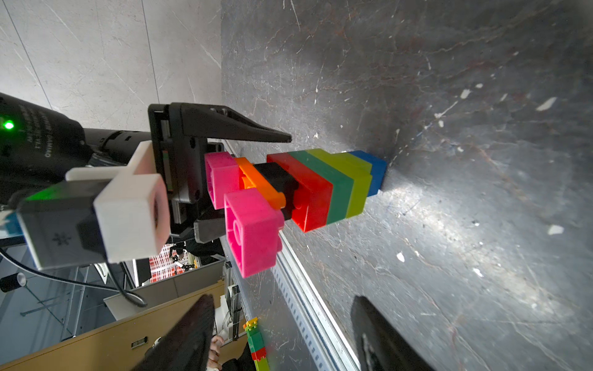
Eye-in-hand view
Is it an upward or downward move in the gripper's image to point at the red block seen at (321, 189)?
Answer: Up
